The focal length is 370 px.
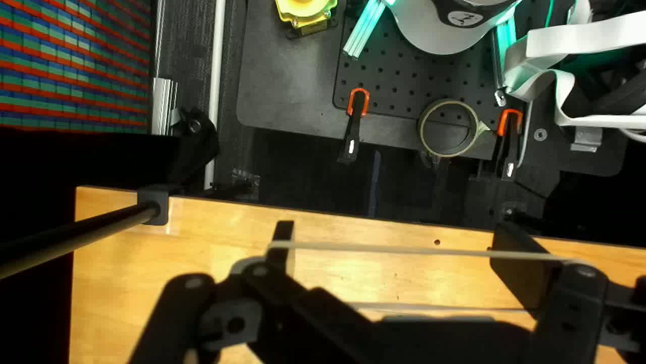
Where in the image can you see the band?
(404, 248)

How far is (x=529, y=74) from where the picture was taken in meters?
0.519

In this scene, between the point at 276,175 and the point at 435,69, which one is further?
the point at 276,175

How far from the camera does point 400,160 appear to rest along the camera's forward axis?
1430 millimetres

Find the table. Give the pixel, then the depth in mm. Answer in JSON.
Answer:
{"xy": [137, 283], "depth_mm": 595}

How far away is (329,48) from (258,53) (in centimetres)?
11.6

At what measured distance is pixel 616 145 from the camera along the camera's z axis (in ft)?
1.868

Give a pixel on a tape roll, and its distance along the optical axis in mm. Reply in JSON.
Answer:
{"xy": [422, 128], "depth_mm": 575}

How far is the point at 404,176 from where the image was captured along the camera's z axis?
4.708 feet

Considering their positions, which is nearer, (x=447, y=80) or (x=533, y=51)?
(x=533, y=51)

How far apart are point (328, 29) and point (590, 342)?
0.594 metres

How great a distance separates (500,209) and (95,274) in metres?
1.322

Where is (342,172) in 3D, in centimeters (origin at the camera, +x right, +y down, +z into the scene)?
(6.6, -4.7, 144.6)

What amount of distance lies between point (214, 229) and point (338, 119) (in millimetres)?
267

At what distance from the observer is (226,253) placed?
584 millimetres

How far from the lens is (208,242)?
0.583 metres

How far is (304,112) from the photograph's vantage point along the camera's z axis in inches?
24.20

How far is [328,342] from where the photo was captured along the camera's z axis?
8.0 centimetres

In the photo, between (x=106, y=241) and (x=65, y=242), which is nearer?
(x=65, y=242)

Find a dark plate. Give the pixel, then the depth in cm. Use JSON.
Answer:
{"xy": [290, 91], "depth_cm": 61.2}

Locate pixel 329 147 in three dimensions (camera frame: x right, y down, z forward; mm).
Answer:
(15, -141, 1439)
